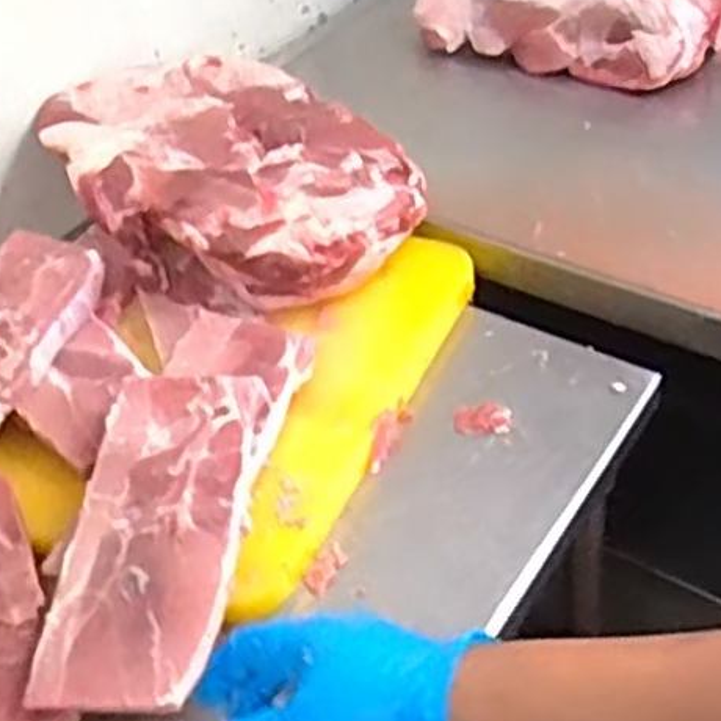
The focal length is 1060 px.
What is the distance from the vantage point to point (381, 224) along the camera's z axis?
0.875 m

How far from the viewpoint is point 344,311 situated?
0.873 m

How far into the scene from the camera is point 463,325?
89.6cm

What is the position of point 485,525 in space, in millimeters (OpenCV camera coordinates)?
(90, 118, 766)

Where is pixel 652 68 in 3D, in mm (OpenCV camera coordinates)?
(300, -299, 1040)

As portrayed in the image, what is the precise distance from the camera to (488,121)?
1.102 metres

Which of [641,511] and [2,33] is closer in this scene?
[2,33]

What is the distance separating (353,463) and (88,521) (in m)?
0.186

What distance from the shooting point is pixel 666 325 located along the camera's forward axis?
33.98 inches

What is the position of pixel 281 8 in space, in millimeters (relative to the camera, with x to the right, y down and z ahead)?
(-92, -406, 1200)

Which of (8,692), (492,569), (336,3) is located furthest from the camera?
(336,3)

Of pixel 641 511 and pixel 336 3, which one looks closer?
pixel 336 3

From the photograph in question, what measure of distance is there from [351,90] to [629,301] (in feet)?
1.627

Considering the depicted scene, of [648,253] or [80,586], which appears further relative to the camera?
[648,253]

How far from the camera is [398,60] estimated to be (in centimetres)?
121.5

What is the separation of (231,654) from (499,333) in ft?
1.329

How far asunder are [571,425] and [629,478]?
0.613 meters

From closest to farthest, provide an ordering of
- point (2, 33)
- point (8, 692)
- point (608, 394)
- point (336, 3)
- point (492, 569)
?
point (8, 692)
point (492, 569)
point (608, 394)
point (2, 33)
point (336, 3)

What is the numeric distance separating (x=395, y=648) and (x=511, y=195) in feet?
1.866

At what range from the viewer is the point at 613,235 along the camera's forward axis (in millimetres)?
893

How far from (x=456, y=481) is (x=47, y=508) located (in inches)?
11.44

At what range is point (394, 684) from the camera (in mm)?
493

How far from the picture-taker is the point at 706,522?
1.330 meters
